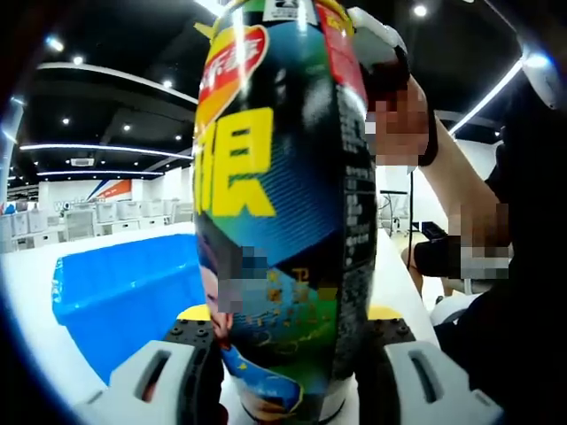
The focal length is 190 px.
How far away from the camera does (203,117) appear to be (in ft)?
0.157

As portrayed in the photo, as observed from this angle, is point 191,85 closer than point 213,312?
No

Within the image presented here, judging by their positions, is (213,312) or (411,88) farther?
(411,88)

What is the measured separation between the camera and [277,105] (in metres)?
0.041

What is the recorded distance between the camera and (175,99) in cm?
244.7

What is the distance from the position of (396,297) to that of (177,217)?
9.266 ft

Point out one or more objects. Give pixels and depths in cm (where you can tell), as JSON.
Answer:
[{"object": "tall chip can", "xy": [283, 204], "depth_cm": 4.4}, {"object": "blue box", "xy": [124, 292]}]

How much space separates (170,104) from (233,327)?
394.8cm

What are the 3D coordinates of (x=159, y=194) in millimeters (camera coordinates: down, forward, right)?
(-697, 5097, -4343)

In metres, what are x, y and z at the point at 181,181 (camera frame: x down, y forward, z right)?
(-1.085, 5.291, -3.527)

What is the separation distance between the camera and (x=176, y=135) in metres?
3.861

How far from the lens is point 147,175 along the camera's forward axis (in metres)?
4.912

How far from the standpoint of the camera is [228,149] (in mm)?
45

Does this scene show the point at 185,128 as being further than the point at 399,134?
Yes

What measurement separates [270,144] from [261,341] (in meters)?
0.056

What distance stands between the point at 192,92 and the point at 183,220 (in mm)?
2193

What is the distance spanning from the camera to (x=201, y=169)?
4.9 cm

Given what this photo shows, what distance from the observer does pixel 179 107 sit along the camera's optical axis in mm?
2739
